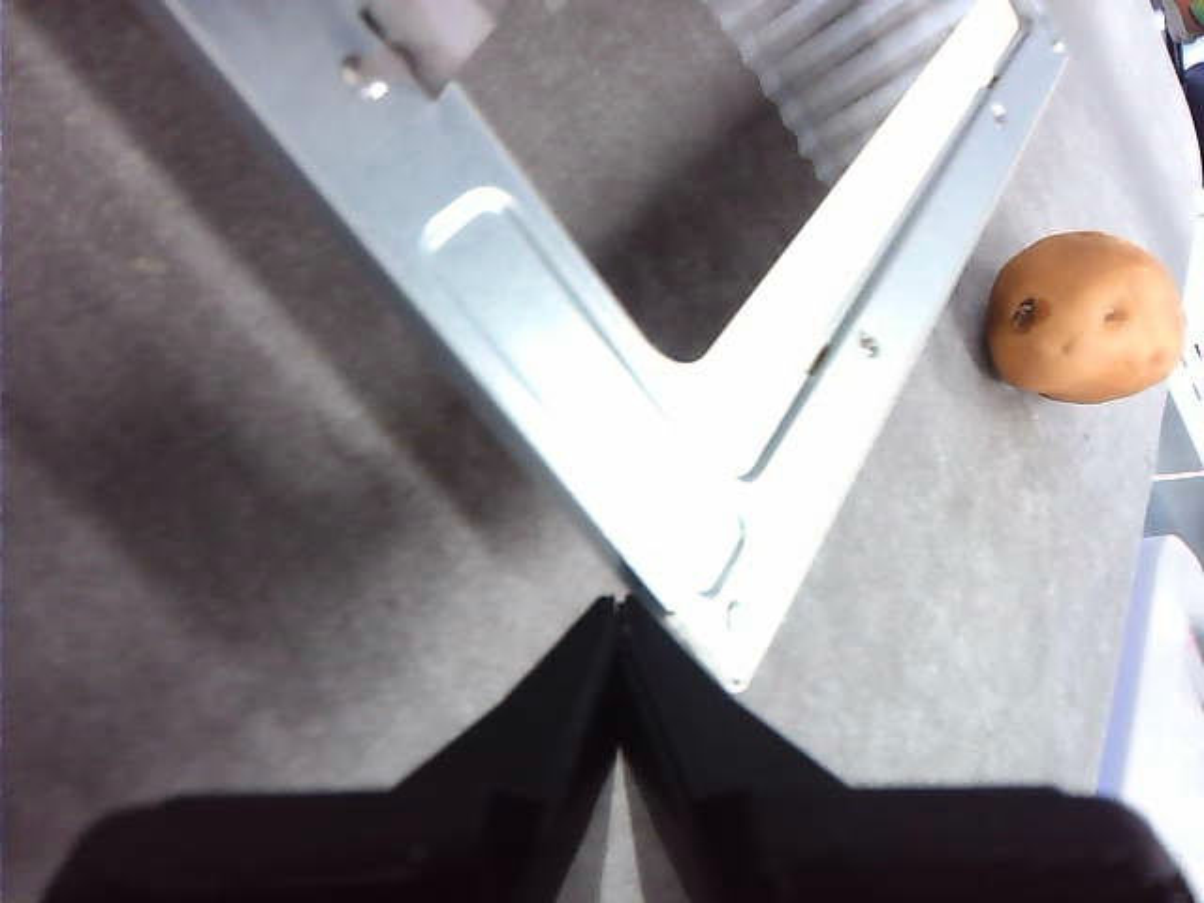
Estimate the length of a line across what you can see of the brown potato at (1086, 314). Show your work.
Physical size ≈ 6.2 cm
Edges: (1086, 232), (1086, 401)
Size in pixels = 401 − 232 = 169 px
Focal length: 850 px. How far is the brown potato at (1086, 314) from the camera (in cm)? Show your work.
Depth = focal length × physical size / size in pixels = 850 × 6.2 / 169 = 31.2 cm
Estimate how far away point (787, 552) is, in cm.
15.4
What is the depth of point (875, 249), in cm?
19.7
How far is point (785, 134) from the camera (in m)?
0.262
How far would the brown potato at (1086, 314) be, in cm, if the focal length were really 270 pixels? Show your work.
Depth = focal length × physical size / size in pixels = 270 × 6.2 / 169 = 9.9 cm
